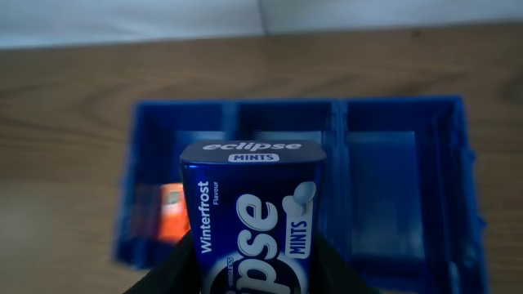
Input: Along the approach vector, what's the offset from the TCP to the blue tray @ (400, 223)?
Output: 0.139 meters
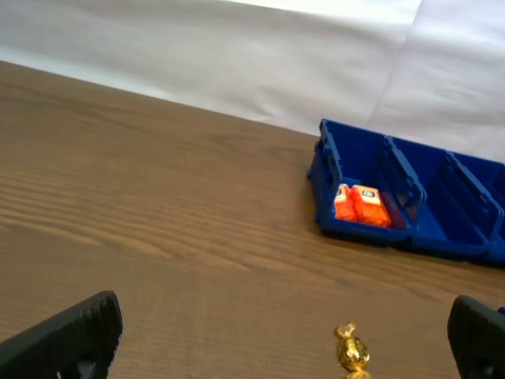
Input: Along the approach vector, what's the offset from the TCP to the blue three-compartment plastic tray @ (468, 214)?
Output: 0.309 meters
